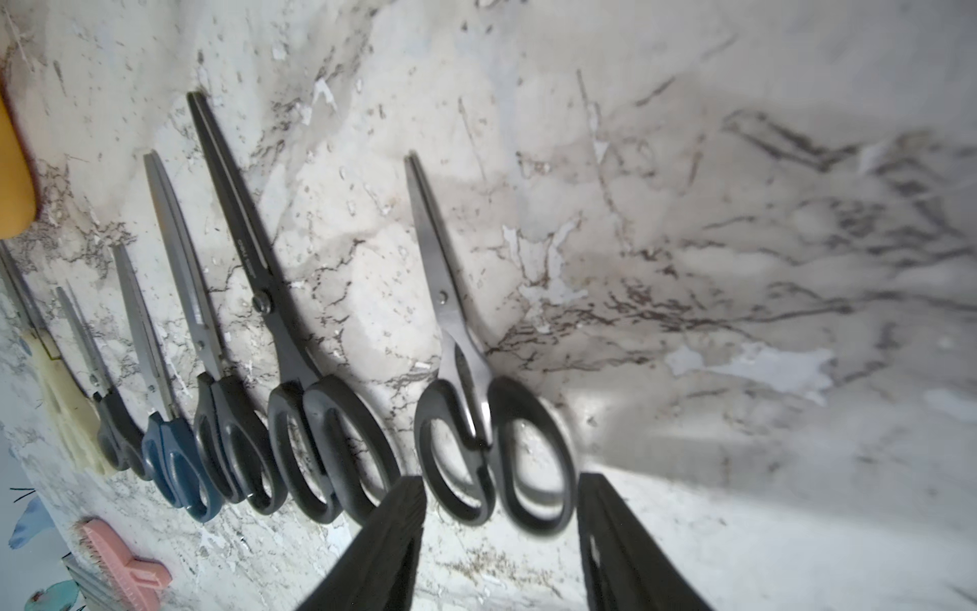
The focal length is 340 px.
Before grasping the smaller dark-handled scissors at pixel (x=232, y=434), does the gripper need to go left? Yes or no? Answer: Yes
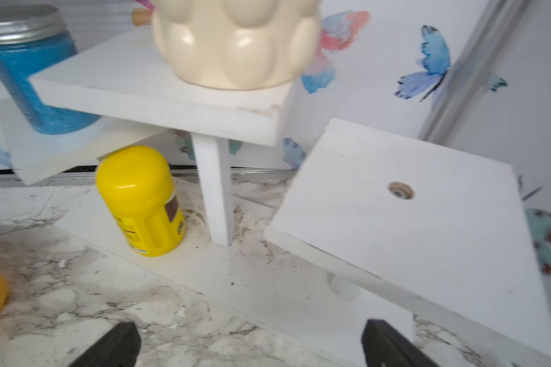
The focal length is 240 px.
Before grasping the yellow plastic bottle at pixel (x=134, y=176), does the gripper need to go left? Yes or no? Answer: Yes
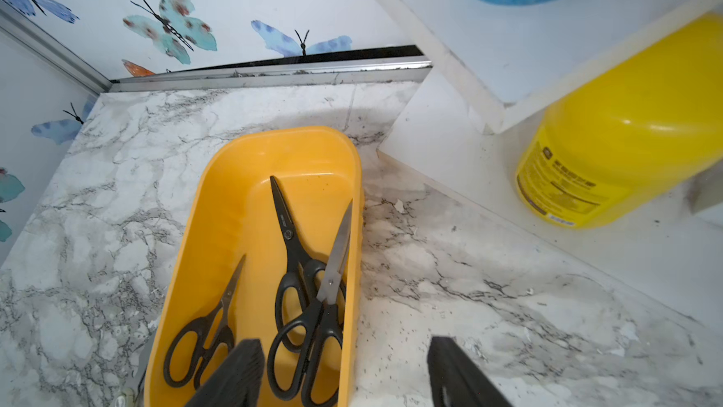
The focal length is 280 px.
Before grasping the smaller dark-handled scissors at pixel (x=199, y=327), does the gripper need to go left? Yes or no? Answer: Yes
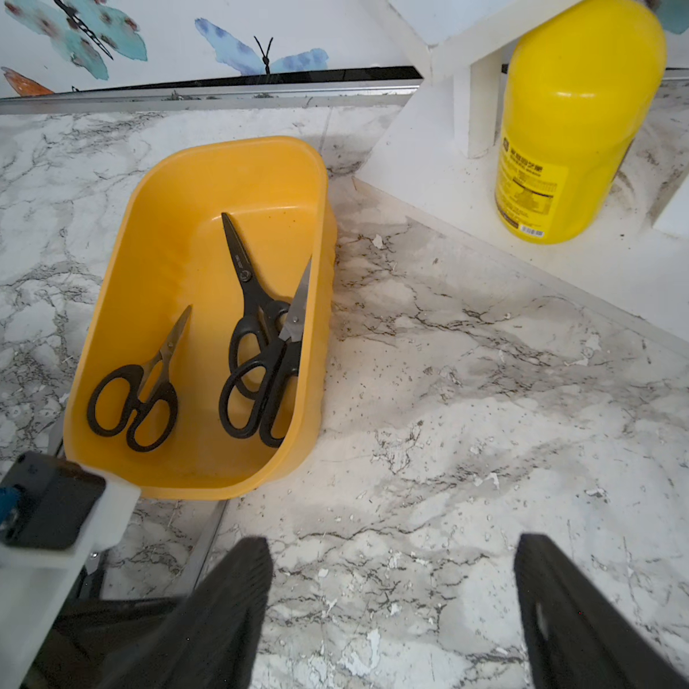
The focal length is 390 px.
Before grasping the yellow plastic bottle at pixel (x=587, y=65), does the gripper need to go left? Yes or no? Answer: No
